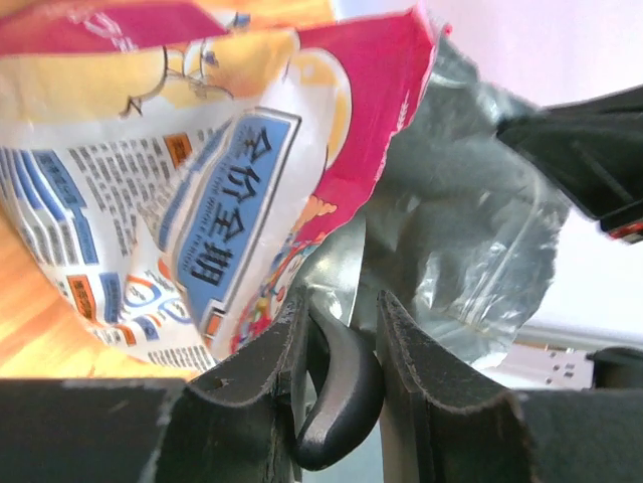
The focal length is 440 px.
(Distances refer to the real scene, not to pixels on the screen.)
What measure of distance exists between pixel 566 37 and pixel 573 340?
497mm

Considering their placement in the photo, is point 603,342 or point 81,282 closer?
point 81,282

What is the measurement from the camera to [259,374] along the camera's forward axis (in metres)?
0.085

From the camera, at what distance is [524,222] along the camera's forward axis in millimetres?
247

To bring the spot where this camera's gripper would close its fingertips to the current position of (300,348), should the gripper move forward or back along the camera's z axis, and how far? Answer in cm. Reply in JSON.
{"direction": "back", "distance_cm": 4.4}

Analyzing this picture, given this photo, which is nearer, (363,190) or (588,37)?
(363,190)

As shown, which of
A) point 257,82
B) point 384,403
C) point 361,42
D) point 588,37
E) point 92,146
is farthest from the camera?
point 588,37

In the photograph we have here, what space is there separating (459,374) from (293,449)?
1.42 inches

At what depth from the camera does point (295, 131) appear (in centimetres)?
16.2

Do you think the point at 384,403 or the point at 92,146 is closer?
the point at 384,403

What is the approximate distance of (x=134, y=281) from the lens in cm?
25.1

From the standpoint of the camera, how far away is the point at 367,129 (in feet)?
0.521

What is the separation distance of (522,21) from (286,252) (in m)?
0.565

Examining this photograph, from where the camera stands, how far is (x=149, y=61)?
0.201m

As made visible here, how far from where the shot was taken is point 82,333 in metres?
0.362

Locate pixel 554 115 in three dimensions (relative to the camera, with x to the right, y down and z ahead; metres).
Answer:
(0.124, -0.067, 0.223)

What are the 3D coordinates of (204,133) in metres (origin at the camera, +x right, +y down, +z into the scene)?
(-0.058, -0.053, 0.220)

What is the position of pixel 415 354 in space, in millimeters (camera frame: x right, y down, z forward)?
(21, 25, 96)

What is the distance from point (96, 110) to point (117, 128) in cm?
1.2

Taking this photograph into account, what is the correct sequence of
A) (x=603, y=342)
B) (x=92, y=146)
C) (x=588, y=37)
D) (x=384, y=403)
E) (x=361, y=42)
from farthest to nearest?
(x=603, y=342), (x=588, y=37), (x=92, y=146), (x=361, y=42), (x=384, y=403)

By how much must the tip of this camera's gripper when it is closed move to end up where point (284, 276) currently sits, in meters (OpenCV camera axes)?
(-0.023, -0.005, 0.020)

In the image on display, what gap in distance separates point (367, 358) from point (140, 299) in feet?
0.616

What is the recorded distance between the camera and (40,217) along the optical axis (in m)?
0.245

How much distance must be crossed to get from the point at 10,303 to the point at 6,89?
0.544 feet

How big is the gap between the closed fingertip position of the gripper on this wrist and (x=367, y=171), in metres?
0.047

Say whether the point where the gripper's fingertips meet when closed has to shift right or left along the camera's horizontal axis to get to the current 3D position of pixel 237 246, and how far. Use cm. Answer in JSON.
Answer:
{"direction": "left", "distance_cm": 4.2}

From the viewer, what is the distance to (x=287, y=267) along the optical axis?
0.170 m
